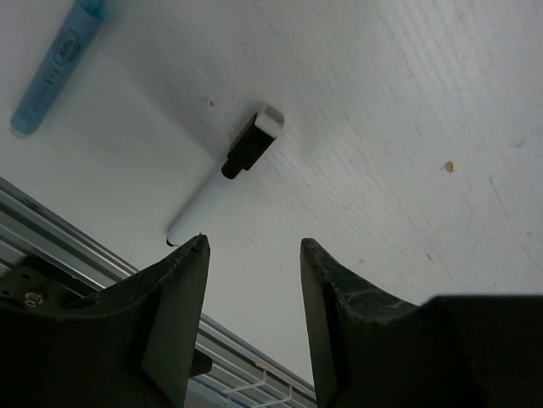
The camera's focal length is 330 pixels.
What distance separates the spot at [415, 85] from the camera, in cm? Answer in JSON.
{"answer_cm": 13.9}
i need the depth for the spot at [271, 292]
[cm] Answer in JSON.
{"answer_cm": 24.6}
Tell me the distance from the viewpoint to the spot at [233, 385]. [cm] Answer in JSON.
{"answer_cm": 37.6}
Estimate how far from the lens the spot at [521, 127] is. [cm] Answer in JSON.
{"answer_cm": 14.6}
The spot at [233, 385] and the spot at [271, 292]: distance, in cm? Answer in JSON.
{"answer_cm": 19.4}
